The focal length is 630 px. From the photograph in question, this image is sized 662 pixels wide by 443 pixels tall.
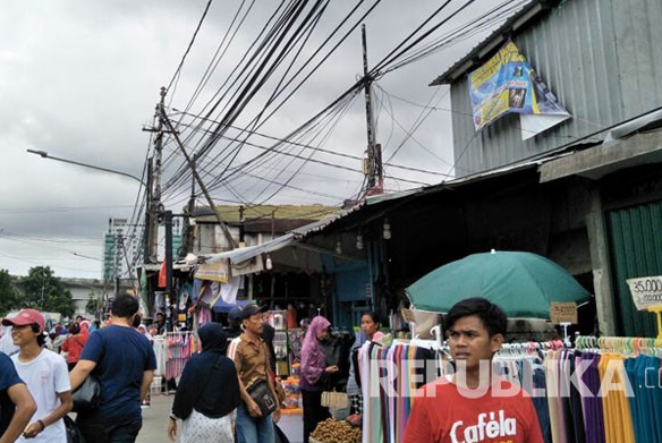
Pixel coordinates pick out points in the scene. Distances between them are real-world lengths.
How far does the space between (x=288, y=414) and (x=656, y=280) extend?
526 centimetres

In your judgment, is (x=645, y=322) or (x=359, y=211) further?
(x=359, y=211)

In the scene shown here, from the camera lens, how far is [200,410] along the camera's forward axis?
5.17 metres

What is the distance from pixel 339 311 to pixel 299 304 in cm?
180

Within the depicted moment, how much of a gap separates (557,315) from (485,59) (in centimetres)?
922

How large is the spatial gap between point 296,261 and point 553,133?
5.58 m

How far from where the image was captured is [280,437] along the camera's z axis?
6165 millimetres

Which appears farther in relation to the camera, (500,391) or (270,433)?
(270,433)

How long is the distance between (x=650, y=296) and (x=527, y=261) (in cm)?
143

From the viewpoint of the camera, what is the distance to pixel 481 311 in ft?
9.00

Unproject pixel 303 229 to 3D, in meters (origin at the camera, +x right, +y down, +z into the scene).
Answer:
(-0.48, 0.13, 10.44)

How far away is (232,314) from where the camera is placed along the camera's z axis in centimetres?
681

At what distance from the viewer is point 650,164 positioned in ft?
20.6

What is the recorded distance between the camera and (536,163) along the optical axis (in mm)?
6537

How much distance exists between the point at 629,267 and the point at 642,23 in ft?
18.5

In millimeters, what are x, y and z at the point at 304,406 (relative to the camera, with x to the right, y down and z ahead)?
(-339, 2290, 7754)

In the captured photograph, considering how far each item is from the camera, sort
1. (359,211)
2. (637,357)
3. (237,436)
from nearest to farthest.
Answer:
(637,357) < (237,436) < (359,211)

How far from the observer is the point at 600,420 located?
3.81 metres

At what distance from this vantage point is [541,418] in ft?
13.7

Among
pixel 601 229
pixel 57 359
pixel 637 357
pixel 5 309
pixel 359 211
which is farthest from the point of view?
pixel 5 309

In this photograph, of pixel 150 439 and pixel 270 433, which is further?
pixel 150 439

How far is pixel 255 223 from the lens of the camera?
30.6 metres

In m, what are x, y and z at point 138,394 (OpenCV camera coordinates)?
(-1.51, 1.36, 4.81)
